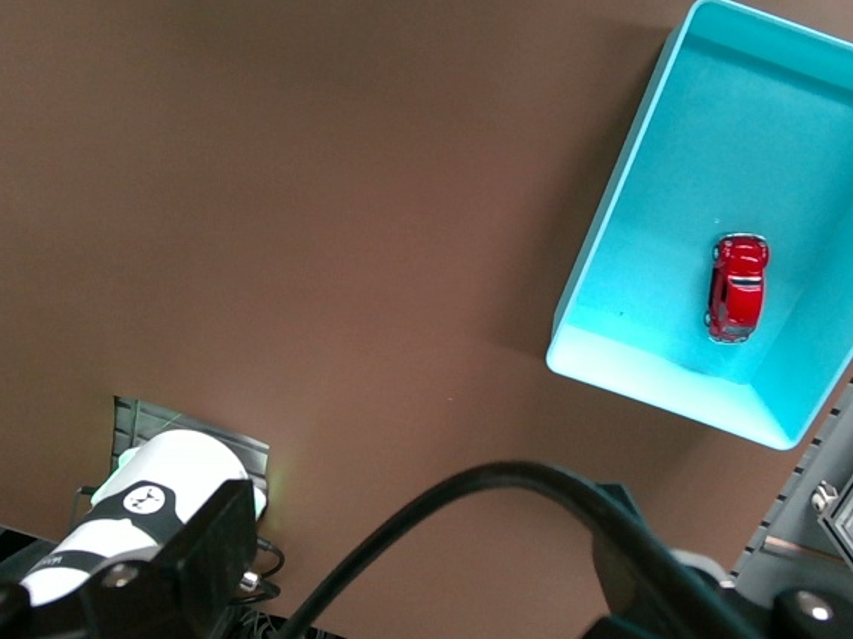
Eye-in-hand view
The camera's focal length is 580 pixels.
> If you read the photo like a line of English text, does the car come after or before the middle?
after
> To push the car aside, should the gripper travel along the left or right part of the frame?
right
> Which direction of camera yaw, right or left, would bring the turquoise blue box at <782, 133> closer to the middle of the image?
right
